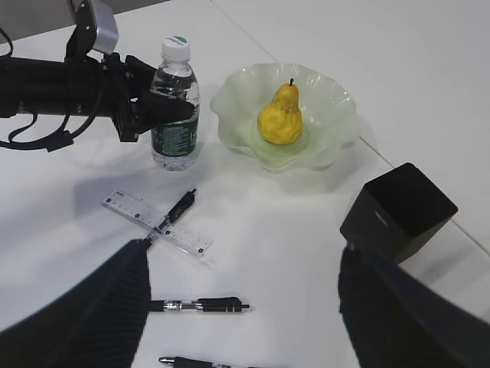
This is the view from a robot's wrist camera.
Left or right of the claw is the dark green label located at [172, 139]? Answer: Left
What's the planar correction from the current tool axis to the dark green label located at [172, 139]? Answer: Left by 8.5 centimeters and down by 9.5 centimeters
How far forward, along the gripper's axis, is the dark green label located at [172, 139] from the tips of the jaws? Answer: Roughly 36.5 centimeters
